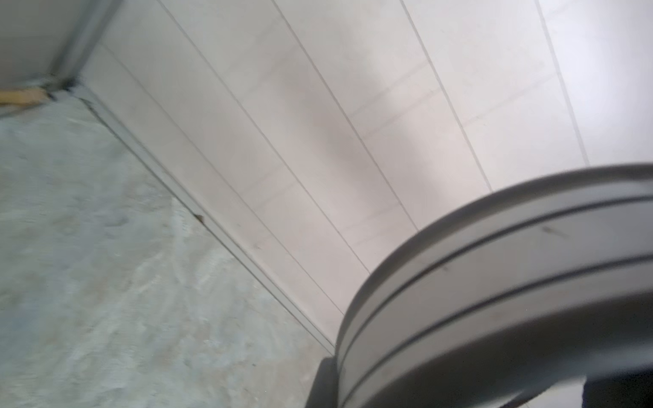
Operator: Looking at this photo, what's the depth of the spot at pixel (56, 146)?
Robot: approx. 41.5 cm
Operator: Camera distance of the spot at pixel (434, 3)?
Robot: approx. 33.4 cm
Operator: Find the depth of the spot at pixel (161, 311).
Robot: approx. 43.3 cm
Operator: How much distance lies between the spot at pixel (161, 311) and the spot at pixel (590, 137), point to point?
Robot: approx. 63.8 cm
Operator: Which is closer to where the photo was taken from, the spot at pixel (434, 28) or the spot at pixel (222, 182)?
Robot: the spot at pixel (434, 28)
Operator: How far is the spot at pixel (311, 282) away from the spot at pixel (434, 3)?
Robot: approx. 51.3 cm
